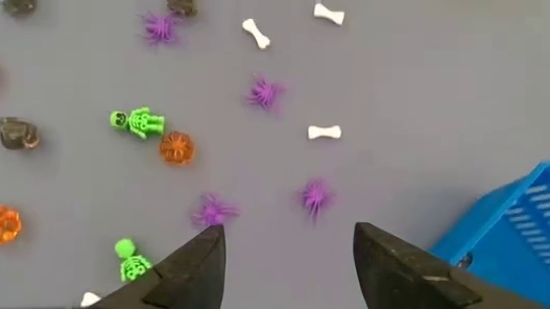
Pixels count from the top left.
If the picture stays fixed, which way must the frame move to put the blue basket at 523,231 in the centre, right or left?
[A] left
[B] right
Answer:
B
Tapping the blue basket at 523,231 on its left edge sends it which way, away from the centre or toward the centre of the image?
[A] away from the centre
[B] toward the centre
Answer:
A
